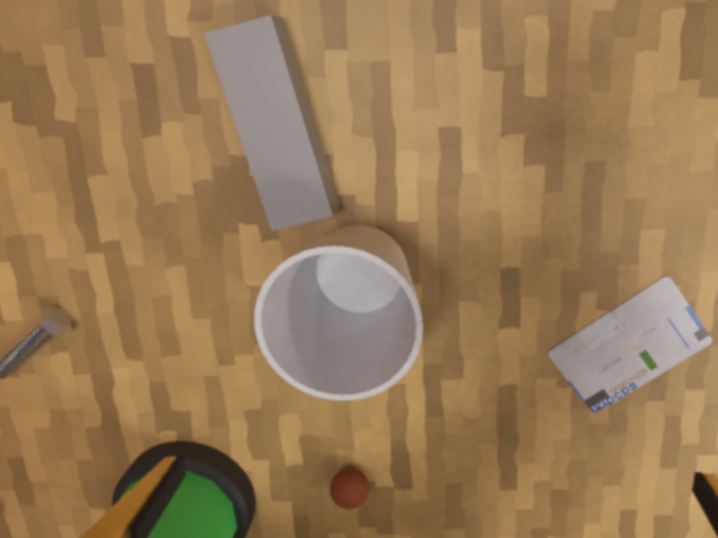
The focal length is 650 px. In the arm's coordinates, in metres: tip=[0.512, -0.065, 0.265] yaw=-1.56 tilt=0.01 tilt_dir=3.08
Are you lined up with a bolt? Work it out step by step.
Bolt: pixel (34, 341)
Spot straight below the gripper: (445, 201)
Offset right in the picture ≈ -0.246 m
Offset up in the picture ≈ -0.089 m
Picture right, in the arm's axes = (cos(yaw), sin(yaw)) = (cos(-1.56), sin(-1.56)) = (0.011, -1.000)
Picture up, in the arm's axes = (-sin(yaw), cos(yaw)) = (1.000, 0.011)
Move = offset right · picture right + offset up · picture up = -0.246 · (0.011, -1.000) + (-0.089) · (1.000, 0.011) = (-0.092, 0.245) m
New position = tip + move = (0.512, -0.065) + (-0.092, 0.245) = (0.420, 0.180) m
Length of the move = √((-0.092)² + 0.245²) = 0.262 m
Lined up (within 0.02 m)? 0.262 ≥ 0.02, so no
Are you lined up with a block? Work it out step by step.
Block: pixel (273, 120)
Spot straight below the gripper: (445, 201)
Offset right in the picture ≈ -0.090 m
Offset up in the picture ≈ 0.046 m
Picture right, in the arm's axes = (cos(yaw), sin(yaw)) = (cos(-1.56), sin(-1.56)) = (0.011, -1.000)
Picture up, in the arm's axes = (-sin(yaw), cos(yaw)) = (1.000, 0.011)
Move = offset right · picture right + offset up · picture up = -0.090 · (0.011, -1.000) + 0.046 · (1.000, 0.011) = (0.045, 0.091) m
New position = tip + move = (0.512, -0.065) + (0.045, 0.091) = (0.557, 0.026) m
Length of the move = √(0.045² + 0.091²) = 0.102 m
Lined up (within 0.02 m)? 0.102 ≥ 0.02, so no
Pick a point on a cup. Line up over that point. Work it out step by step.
Cup: pixel (341, 315)
Spot straight below the gripper: (445, 201)
Offset right in the picture ≈ -0.060 m
Offset up in the picture ≈ -0.067 m
Picture right, in the arm's axes = (cos(yaw), sin(yaw)) = (cos(-1.56), sin(-1.56)) = (0.011, -1.000)
Picture up, in the arm's axes = (-sin(yaw), cos(yaw)) = (1.000, 0.011)
Move = offset right · picture right + offset up · picture up = -0.060 · (0.011, -1.000) + (-0.067) · (1.000, 0.011) = (-0.068, 0.059) m
New position = tip + move = (0.512, -0.065) + (-0.068, 0.059) = (0.444, -0.006) m
Length of the move = √((-0.068)² + 0.059²) = 0.090 m
Lined up before the move (within 0.02 m)? 0.090 ≥ 0.02, so no
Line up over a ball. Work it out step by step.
Ball: pixel (349, 488)
Spot straight below the gripper: (445, 201)
Offset right in the picture ≈ -0.056 m
Offset up in the picture ≈ -0.181 m
Picture right, in the arm's axes = (cos(yaw), sin(yaw)) = (cos(-1.56), sin(-1.56)) = (0.011, -1.000)
Picture up, in the arm's axes = (-sin(yaw), cos(yaw)) = (1.000, 0.011)
Move = offset right · picture right + offset up · picture up = -0.056 · (0.011, -1.000) + (-0.181) · (1.000, 0.011) = (-0.182, 0.054) m
New position = tip + move = (0.512, -0.065) + (-0.182, 0.054) = (0.330, -0.011) m
Length of the move = √((-0.182)² + 0.054²) = 0.190 m
Lined up before the move (within 0.02 m)? 0.190 ≥ 0.02, so no
